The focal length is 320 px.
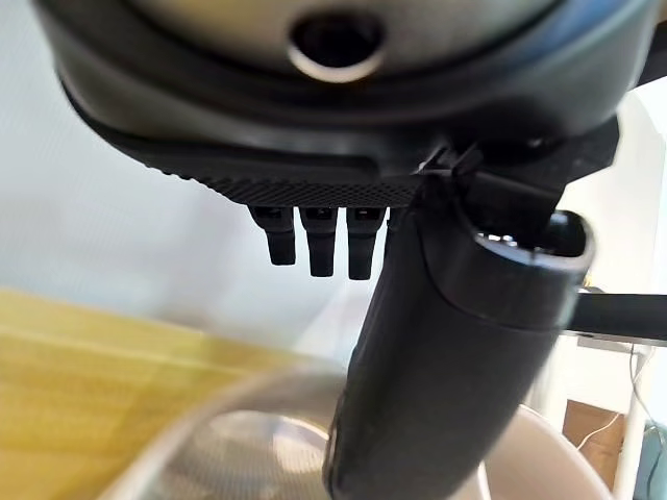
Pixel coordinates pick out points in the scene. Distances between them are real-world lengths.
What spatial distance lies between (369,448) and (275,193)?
0.239 feet

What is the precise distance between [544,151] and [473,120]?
0.014 metres

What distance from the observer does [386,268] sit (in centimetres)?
6.8

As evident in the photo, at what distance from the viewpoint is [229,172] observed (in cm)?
6.5

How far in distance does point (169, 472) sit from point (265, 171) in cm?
15.9

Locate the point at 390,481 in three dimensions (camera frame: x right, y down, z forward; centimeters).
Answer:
(1.1, 6.0, 8.7)

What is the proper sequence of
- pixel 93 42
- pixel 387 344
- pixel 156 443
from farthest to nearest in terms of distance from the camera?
pixel 156 443, pixel 387 344, pixel 93 42

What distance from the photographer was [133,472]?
123mm

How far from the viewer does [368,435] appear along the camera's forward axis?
8.3 cm

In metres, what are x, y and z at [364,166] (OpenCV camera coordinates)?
(0.003, -0.018, 0.060)

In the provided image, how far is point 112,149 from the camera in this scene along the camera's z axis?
16.6 cm

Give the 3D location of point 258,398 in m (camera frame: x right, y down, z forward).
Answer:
(-0.050, 0.075, 0.175)

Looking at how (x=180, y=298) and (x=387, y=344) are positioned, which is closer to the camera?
(x=387, y=344)

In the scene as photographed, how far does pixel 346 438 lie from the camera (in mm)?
87

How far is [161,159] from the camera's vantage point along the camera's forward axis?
63 millimetres

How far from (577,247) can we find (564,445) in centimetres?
18.5

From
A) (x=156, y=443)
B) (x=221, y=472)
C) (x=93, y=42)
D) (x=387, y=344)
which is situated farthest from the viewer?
(x=221, y=472)

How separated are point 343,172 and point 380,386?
4.9 cm

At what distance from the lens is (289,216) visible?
12.9 centimetres

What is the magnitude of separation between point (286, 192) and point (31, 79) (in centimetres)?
16.5

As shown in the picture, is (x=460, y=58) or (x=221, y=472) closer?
(x=460, y=58)

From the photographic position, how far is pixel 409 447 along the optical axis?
0.081 m
